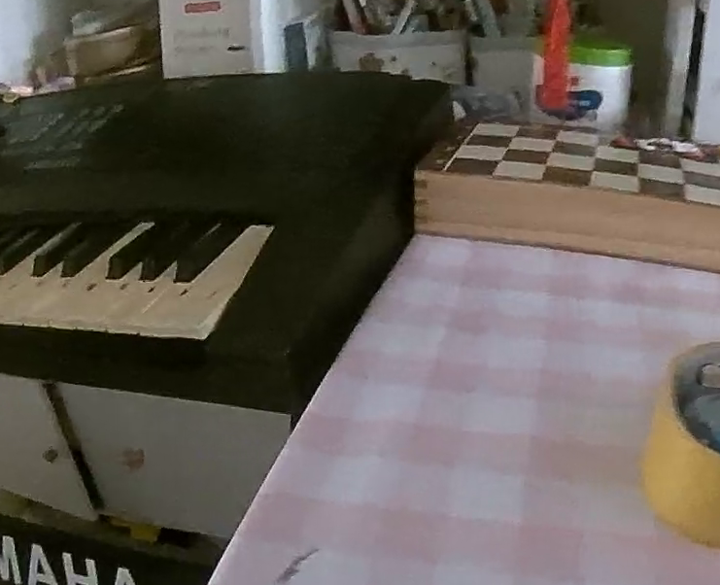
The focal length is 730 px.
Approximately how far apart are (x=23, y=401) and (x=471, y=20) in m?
0.81

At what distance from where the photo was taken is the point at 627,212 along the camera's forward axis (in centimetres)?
43.1

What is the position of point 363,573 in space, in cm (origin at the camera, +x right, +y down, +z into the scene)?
(0.0, 9.8, 24.4)

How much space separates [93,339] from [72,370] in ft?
0.10

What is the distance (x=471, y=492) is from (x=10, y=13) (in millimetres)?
858

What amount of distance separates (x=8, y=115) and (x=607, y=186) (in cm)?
62.0

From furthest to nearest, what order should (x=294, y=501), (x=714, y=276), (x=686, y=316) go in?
(x=714, y=276)
(x=686, y=316)
(x=294, y=501)

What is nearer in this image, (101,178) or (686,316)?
(686,316)

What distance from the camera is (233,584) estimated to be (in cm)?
24.4

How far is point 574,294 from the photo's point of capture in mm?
407

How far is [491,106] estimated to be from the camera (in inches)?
26.64

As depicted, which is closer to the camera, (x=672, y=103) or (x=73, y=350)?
(x=73, y=350)

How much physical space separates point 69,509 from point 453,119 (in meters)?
0.90

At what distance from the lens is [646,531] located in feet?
0.82

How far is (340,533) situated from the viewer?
263 mm

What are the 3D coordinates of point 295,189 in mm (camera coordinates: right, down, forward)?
(-43, -68, 480)

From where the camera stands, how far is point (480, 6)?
0.71 m

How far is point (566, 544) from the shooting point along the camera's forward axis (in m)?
0.25

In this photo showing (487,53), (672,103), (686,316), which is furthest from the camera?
(487,53)

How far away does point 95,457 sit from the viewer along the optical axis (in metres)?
1.06

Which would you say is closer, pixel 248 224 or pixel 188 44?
pixel 248 224

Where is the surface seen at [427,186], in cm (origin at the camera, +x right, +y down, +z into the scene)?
(4.2, -7.0, 47.2)

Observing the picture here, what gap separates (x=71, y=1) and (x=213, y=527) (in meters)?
0.80
